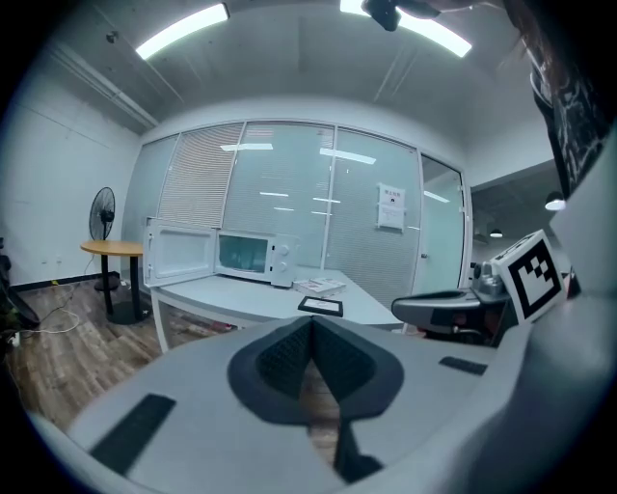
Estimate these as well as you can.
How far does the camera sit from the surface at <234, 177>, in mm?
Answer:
1370 mm
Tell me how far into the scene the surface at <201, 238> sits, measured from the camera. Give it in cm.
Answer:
60 cm
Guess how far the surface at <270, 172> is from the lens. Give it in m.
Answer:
1.38 m
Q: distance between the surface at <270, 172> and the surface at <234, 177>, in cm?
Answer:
40 cm
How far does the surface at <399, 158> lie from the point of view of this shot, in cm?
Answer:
142 cm
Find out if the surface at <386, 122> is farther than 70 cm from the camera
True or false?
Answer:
True
